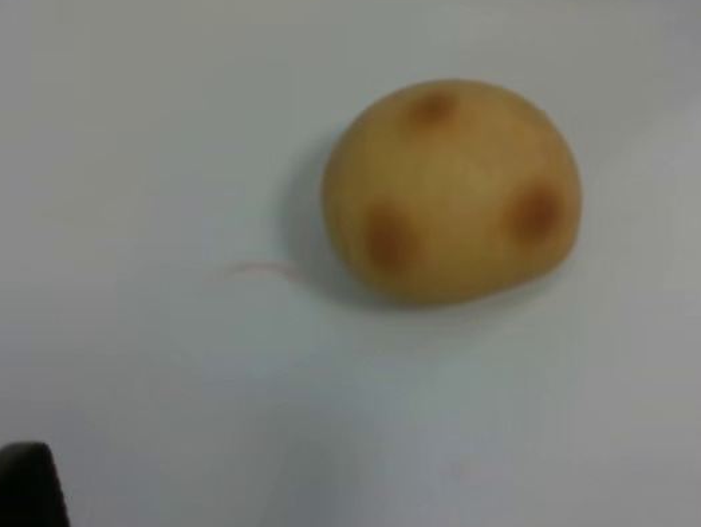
Input: Point 162,113 is how far from the camera?
Options: 48.4 cm | 18.0 cm | 11.0 cm | 29.5 cm
Output: 29.5 cm
Input: the depth at point 472,475?
Options: 24.2 cm | 13.9 cm
Output: 24.2 cm
Input: What's the camera depth reading for point 536,213?
Options: 99.0 cm | 20.8 cm | 45.4 cm | 9.6 cm
Output: 20.8 cm
